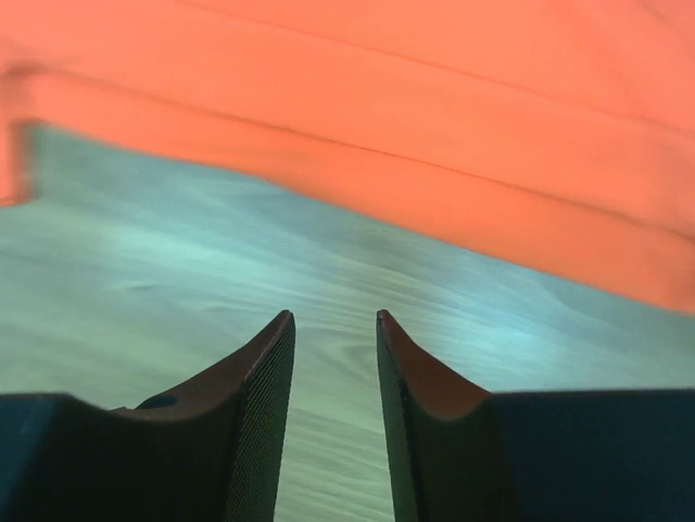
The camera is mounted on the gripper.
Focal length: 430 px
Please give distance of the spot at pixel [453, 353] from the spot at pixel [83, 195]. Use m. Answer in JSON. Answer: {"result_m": 0.217}
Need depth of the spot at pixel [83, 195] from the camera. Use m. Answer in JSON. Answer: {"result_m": 0.229}
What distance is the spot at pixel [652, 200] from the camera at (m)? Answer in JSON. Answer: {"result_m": 0.197}
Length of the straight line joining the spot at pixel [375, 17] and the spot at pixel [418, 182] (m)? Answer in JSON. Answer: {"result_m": 0.077}
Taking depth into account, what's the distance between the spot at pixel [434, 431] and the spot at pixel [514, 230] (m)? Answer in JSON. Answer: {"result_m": 0.177}
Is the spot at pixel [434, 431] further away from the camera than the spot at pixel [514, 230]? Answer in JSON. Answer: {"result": false}
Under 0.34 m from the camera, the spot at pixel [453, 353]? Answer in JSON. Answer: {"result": true}
